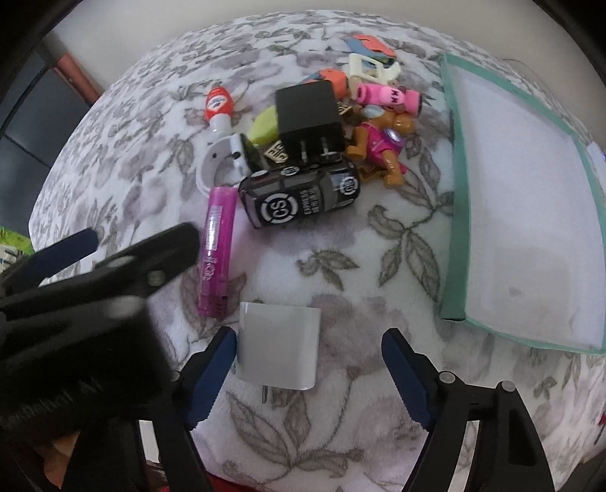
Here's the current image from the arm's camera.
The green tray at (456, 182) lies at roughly 13 centimetres from the camera.
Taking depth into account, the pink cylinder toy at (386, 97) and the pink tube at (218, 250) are 14 centimetres apart.
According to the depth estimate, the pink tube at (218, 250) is 13 centimetres from the camera.
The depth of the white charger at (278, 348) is 11 centimetres.
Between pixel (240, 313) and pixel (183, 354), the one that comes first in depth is pixel (240, 313).
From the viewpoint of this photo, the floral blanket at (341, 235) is 14 centimetres away.
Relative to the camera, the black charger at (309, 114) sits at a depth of 11 centimetres.
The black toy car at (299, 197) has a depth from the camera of 12 centimetres.
